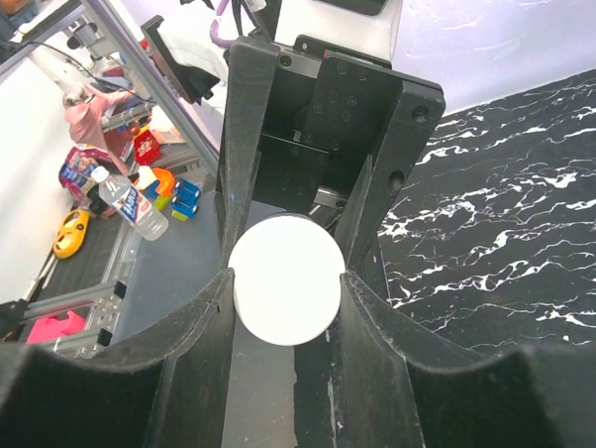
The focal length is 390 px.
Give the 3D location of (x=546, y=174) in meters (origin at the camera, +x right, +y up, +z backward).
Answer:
(0.391, 0.077, -0.612)

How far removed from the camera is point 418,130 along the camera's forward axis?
18.3cm

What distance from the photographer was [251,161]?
0.187 m

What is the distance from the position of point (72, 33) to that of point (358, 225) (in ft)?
3.104

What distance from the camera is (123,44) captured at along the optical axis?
684mm

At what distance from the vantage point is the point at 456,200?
0.645 metres

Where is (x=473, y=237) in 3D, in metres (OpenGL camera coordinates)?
(0.267, -0.020, -0.592)

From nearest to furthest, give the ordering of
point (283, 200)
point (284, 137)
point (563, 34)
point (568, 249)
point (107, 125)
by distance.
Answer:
point (284, 137) < point (283, 200) < point (568, 249) < point (563, 34) < point (107, 125)

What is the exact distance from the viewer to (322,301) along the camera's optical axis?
137 mm

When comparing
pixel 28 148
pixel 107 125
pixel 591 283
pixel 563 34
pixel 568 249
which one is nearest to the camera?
pixel 591 283

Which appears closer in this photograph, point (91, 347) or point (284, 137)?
point (91, 347)

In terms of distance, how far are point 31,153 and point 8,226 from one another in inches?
20.97

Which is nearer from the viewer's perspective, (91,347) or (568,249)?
(91,347)

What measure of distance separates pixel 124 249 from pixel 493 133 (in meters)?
0.828

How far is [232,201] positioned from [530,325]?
1.516 feet

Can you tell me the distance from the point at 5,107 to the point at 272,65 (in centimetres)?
284.2

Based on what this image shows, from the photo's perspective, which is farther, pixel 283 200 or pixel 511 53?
pixel 511 53

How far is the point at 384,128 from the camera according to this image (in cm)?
19.2

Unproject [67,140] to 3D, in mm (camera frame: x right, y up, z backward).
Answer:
(-1645, 597, -2731)

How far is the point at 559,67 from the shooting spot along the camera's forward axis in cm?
76.5

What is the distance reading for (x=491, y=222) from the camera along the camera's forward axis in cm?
59.6

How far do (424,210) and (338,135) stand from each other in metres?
0.489

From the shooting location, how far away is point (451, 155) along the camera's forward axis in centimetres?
71.1
